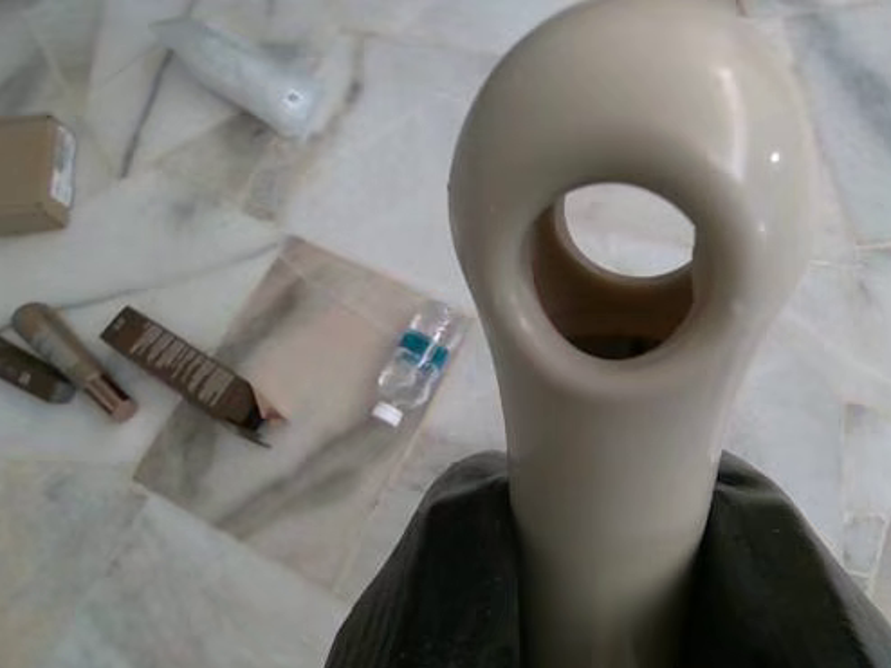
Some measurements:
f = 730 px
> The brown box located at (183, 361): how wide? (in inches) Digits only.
1.8
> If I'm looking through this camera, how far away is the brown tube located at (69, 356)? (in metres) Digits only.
0.760
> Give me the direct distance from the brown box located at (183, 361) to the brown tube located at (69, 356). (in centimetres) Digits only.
13.6
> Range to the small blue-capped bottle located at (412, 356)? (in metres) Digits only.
0.720
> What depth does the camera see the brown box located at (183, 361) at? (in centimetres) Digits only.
73.4
